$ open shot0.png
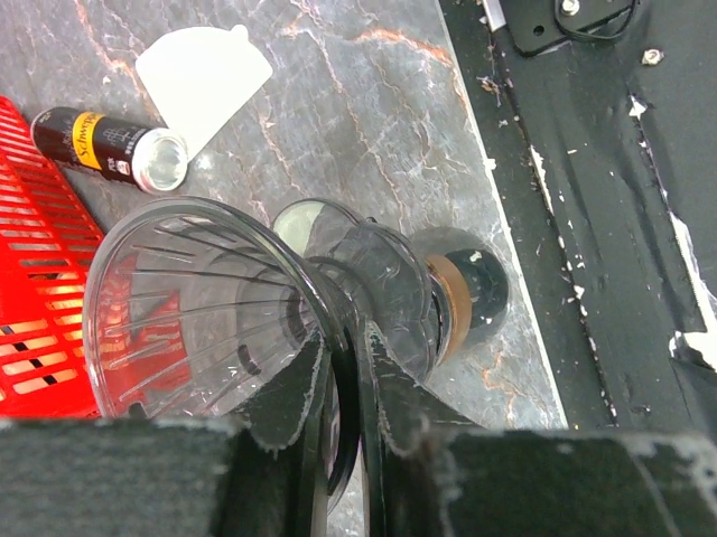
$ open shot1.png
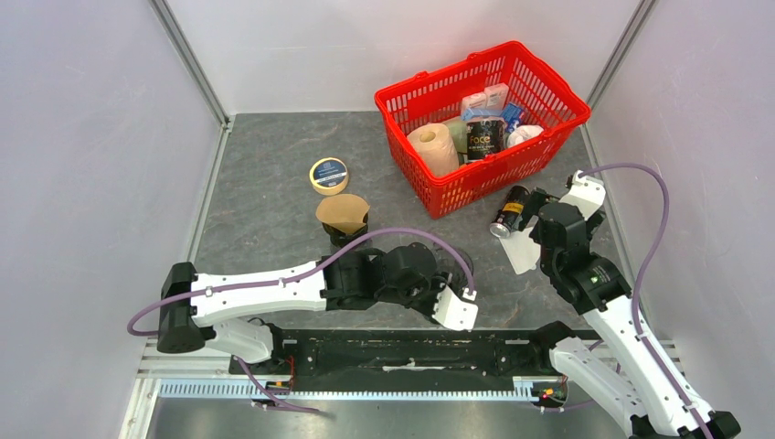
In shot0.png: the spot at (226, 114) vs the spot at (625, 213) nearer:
spot at (625, 213)
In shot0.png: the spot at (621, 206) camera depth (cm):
28.3
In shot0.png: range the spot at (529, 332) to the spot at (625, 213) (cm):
9.2
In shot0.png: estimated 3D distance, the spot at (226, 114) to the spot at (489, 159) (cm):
22.4
